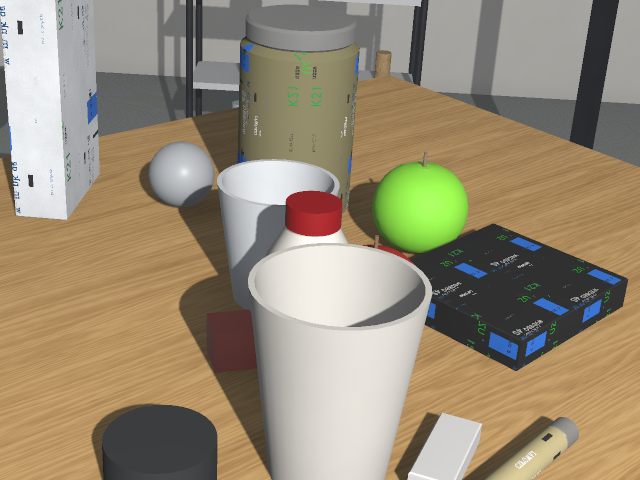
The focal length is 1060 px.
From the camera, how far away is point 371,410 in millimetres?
474

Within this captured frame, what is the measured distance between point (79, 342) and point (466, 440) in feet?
0.771

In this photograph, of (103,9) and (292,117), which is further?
(103,9)

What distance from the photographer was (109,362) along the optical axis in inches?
23.72

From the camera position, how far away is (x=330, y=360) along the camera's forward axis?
1.489ft

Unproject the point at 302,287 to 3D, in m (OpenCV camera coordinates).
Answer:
(-0.009, 0.023, 0.520)

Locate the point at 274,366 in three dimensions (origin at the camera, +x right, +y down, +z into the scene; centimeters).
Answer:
(-2.0, 5.6, 47.1)

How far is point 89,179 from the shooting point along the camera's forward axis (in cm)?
81.8

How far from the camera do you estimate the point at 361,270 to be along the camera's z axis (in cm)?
52.0

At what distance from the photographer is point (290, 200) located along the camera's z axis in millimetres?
557

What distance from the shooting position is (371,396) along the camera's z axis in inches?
18.46

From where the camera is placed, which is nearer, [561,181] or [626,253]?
[626,253]

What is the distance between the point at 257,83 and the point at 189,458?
1.063ft

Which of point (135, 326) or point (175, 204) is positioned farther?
point (175, 204)

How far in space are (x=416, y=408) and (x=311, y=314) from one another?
9.4cm

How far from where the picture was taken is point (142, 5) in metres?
3.022

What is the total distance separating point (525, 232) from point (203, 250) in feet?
0.792
